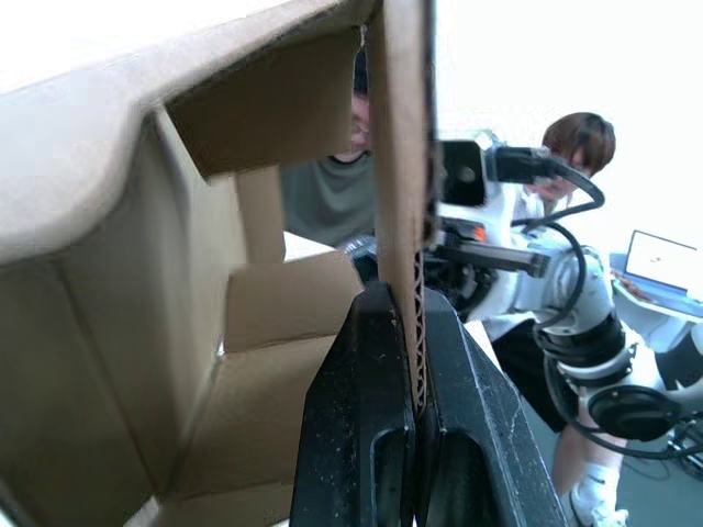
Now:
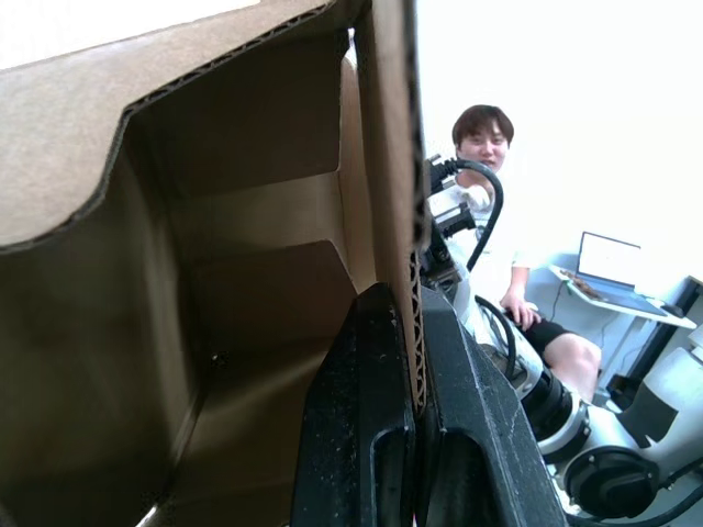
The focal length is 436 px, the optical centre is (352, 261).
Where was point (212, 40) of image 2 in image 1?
on the gripper
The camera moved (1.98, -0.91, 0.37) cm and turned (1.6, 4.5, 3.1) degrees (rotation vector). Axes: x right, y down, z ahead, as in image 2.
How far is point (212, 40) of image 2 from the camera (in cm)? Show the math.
Same point in image 1: it moves with the camera, so can't triangulate
Depth ≈ 5.8 cm
